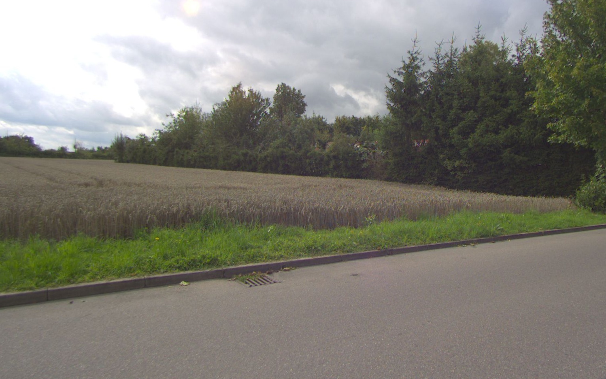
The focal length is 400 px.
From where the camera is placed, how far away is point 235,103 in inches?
1895

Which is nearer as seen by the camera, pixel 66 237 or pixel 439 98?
pixel 66 237

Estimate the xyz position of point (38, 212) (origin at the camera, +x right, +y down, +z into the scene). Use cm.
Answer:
(-385, 32, 603)

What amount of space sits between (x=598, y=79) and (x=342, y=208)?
35.2 ft

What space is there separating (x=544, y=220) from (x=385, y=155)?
17367 millimetres

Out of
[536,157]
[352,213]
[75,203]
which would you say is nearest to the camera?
[75,203]

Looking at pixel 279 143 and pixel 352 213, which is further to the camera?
pixel 279 143

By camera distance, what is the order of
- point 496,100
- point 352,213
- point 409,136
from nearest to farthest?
point 352,213, point 496,100, point 409,136

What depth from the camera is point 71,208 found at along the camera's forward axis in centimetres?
669

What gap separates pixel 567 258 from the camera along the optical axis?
6.73 meters

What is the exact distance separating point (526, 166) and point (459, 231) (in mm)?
13747

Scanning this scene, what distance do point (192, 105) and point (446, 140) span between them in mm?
45655

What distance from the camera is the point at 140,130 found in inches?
3037

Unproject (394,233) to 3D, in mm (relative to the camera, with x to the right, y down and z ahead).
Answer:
(1796, 826, 7801)

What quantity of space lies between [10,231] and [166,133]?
181ft

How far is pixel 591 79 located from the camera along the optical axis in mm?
12834

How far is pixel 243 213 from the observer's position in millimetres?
7846

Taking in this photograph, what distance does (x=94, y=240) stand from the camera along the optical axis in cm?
604

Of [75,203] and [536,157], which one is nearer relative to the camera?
[75,203]

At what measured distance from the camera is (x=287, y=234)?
7.29m

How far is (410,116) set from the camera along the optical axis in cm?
2424

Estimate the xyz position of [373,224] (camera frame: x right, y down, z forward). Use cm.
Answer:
(148, 72, 837)

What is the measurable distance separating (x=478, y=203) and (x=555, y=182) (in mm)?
10046
